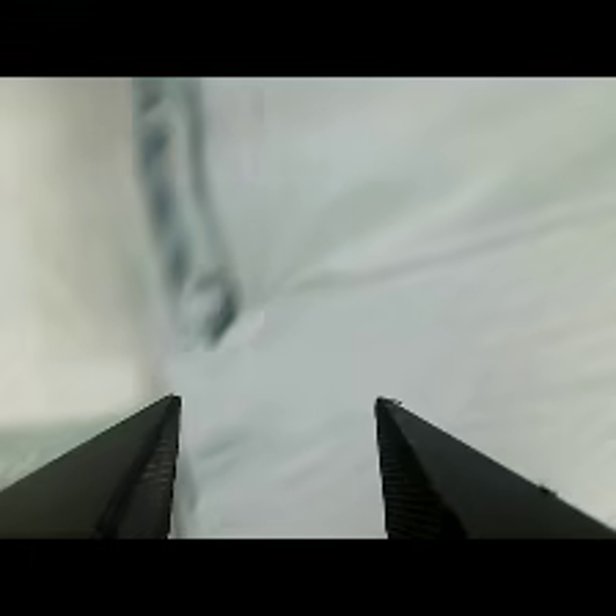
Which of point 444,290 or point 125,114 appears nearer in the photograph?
point 125,114

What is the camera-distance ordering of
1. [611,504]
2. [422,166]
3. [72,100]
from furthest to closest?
[611,504] > [422,166] > [72,100]

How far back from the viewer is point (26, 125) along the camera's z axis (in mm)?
163

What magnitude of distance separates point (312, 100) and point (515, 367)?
0.171m

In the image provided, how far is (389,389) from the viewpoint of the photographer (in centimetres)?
27.6

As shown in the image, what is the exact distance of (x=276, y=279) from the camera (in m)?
0.221

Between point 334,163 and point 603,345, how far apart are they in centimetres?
19.0

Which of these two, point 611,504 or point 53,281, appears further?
point 611,504

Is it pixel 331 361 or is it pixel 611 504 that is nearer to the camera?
pixel 331 361

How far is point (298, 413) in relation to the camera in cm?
26.3

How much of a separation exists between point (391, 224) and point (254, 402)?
0.084 metres

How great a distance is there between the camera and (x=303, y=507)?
11.81 inches

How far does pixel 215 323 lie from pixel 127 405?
0.042m

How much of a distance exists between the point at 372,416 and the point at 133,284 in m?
0.127

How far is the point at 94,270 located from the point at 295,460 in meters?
0.127

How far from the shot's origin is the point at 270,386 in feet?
0.815

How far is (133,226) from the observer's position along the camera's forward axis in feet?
0.623

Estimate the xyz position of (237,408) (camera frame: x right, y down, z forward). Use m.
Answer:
(-0.018, 0.034, 0.248)

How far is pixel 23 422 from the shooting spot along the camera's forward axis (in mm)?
215

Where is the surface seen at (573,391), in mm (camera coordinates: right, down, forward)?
(144, 37, 332)

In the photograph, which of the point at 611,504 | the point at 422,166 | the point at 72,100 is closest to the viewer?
the point at 72,100

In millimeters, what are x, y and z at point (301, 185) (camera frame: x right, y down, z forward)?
(4, -41, 204)

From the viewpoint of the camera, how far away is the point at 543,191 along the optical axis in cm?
24.6
